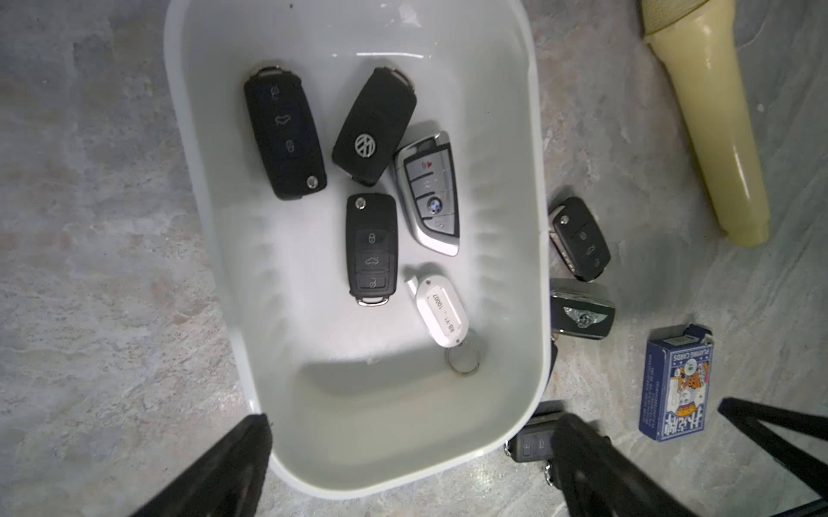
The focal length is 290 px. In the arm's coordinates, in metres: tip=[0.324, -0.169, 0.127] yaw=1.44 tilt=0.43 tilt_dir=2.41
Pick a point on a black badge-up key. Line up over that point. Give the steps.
Black badge-up key: at (372, 209)
Going straight down, the gripper lands at: (368, 317)
Gap right in the picture ~ 0.002 m
Gap up in the picture ~ 0.071 m
Picture right, in the arm's axes = (cos(yaw), sin(yaw)) = (cos(1.44), sin(1.44)) = (0.130, 0.991)
Picture up, in the arm's axes = (-sin(yaw), cos(yaw)) = (-0.991, 0.130)
Move = gap right * picture right + gap up * picture up = 0.002 * (0.130, 0.991) + 0.071 * (-0.991, 0.130) = (-0.070, 0.011) m
Target = tip + move = (0.324, -0.169) + (-0.070, 0.011) = (0.254, -0.158) m
Length of the move = sqrt((-0.070)**2 + 0.011**2) = 0.071 m
Lined up before the move (within 0.02 m)? 0.071 >= 0.02, so no
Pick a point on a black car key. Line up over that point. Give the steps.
Black car key: at (274, 94)
Going straight down, the gripper lands at: (368, 317)
Gap right in the picture ~ -0.051 m
Gap up in the picture ~ 0.130 m
Picture right, in the arm's axes = (cos(yaw), sin(yaw)) = (cos(1.44), sin(1.44)) = (0.130, 0.991)
Picture up, in the arm's axes = (-sin(yaw), cos(yaw)) = (-0.991, 0.130)
Move = gap right * picture right + gap up * picture up = -0.051 * (0.130, 0.991) + 0.130 * (-0.991, 0.130) = (-0.135, -0.034) m
Target = tip + move = (0.324, -0.169) + (-0.135, -0.034) = (0.189, -0.203) m
Length of the move = sqrt((-0.135)**2 + (-0.034)**2) = 0.139 m
Lined up before the move (within 0.02 m)? 0.139 >= 0.02, so no
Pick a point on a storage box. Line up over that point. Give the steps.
Storage box: at (679, 358)
Going straight down, the gripper lands at: (368, 317)
Gap right in the picture ~ 0.286 m
Gap up in the picture ~ -0.056 m
Picture right, in the arm's axes = (cos(yaw), sin(yaw)) = (cos(1.44), sin(1.44)) = (0.130, 0.991)
Picture up, in the arm's axes = (-sin(yaw), cos(yaw)) = (-0.991, 0.130)
Move = gap right * picture right + gap up * picture up = 0.286 * (0.130, 0.991) + (-0.056) * (-0.991, 0.130) = (0.093, 0.276) m
Target = tip + move = (0.324, -0.169) + (0.093, 0.276) = (0.417, 0.107) m
Length of the move = sqrt(0.093**2 + 0.276**2) = 0.291 m
Lined up before the move (within 0.02 m)? 0.291 >= 0.02, so no
